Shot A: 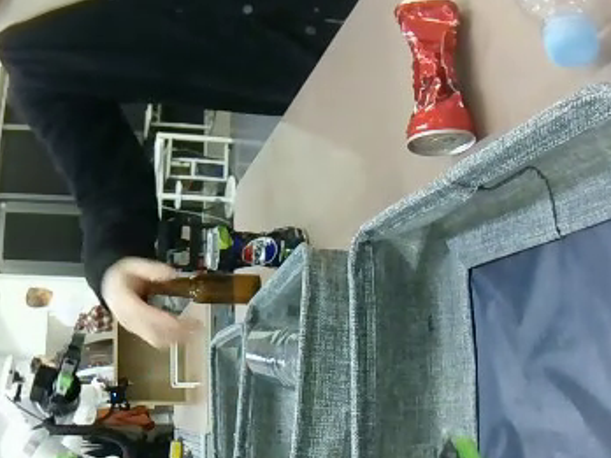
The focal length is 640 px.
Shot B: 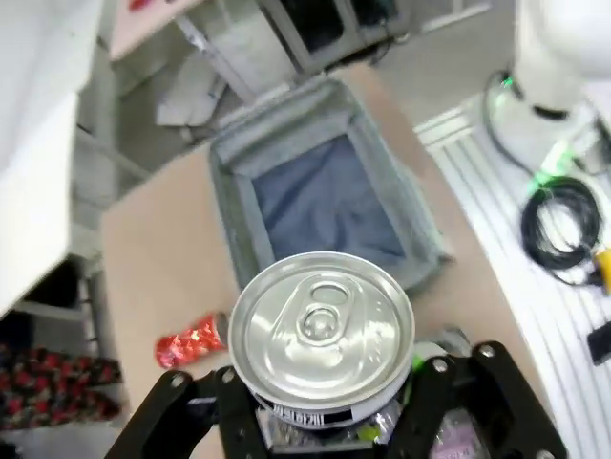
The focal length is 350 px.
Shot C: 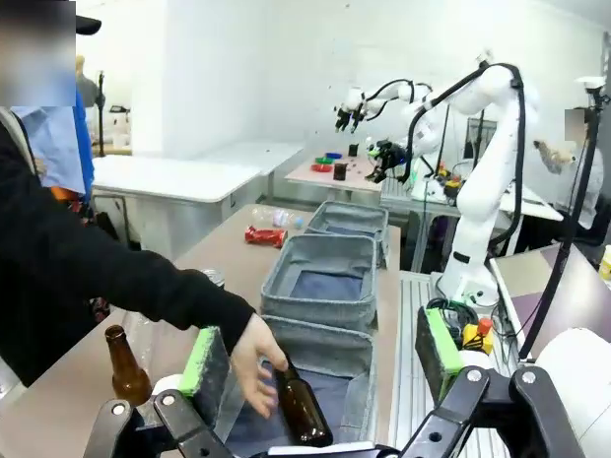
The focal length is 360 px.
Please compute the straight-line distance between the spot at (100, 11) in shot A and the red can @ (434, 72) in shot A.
approximately 22.1 inches
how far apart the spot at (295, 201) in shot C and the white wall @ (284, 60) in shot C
approximately 62.6 inches
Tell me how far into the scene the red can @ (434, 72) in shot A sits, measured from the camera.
approximately 18.4 inches
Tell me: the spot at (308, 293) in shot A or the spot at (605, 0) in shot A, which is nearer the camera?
the spot at (605, 0) in shot A
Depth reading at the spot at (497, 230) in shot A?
approximately 16.2 inches
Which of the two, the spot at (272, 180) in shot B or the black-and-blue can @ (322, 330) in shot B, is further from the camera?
the spot at (272, 180) in shot B
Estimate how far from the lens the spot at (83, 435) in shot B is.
approximately 51.3 inches
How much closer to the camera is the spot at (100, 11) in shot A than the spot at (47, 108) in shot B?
12.1 inches
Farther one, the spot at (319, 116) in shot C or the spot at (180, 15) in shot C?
the spot at (319, 116) in shot C
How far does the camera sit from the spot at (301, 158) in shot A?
approximately 35.0 inches
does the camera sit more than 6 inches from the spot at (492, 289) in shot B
yep
